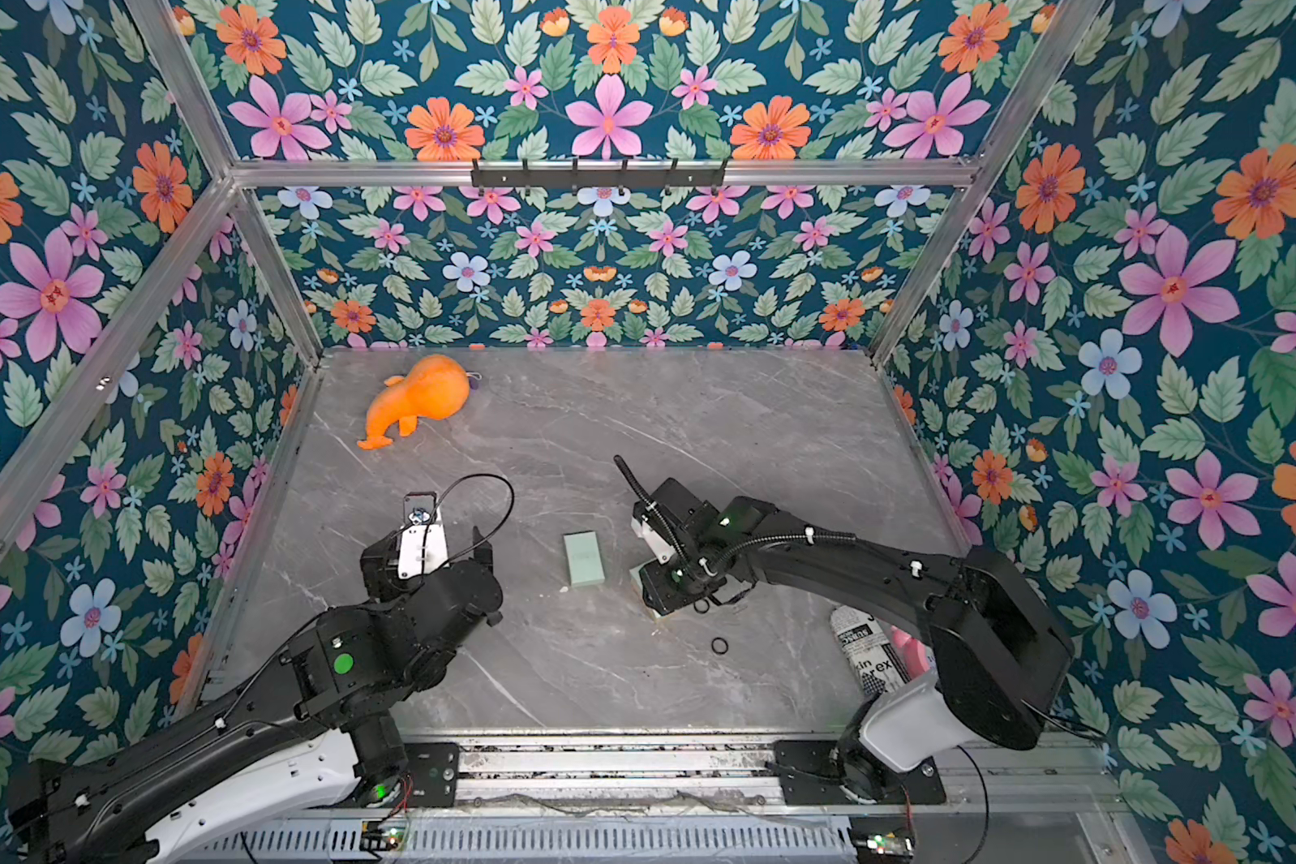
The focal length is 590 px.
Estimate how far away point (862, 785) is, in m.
0.664
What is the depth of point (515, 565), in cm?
93.6
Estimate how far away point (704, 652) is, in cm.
85.4
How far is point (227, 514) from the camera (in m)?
0.986
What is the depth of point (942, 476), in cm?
108.4
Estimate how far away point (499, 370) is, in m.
1.202
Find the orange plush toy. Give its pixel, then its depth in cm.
(435, 388), 108.2 cm
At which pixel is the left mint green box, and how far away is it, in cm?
(582, 553), 92.0 cm
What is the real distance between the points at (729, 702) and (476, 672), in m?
0.354
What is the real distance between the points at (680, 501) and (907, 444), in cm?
68.5
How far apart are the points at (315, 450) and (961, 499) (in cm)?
115.1
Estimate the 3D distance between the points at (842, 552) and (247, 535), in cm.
94.2
